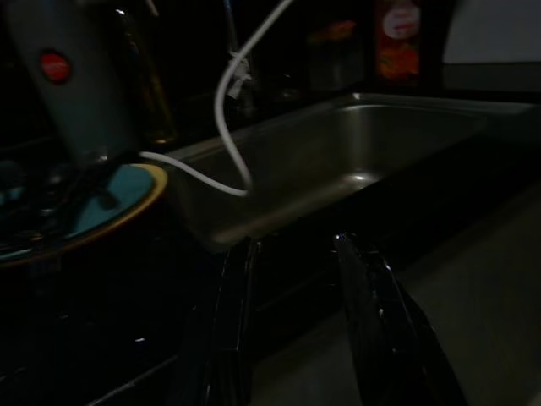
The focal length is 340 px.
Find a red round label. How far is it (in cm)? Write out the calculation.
Pixel: (55, 67)
Opposite edges: (55, 54), (55, 82)
Apparent size = 82 − 54 = 28 px
True size ≈ 3.6 cm
Distance = focal length × true size / apparent size = 340 × 3.6 / 28 = 43.7 cm
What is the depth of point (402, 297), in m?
0.075
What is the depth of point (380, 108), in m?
0.731
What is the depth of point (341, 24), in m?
0.736
